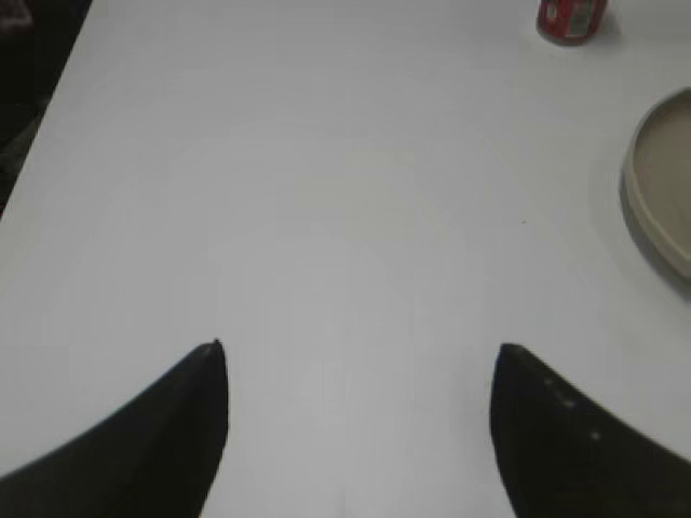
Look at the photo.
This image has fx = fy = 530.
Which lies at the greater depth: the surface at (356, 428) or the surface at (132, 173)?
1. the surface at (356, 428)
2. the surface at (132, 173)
2. the surface at (132, 173)
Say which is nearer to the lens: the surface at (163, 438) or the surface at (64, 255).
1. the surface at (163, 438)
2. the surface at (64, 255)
1. the surface at (163, 438)
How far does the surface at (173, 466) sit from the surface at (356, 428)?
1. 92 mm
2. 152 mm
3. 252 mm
3. 252 mm
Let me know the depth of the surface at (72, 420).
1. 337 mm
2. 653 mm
1. 337 mm
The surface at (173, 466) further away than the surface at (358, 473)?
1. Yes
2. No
2. No
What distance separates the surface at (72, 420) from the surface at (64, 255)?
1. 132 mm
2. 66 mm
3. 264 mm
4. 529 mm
1. 132 mm
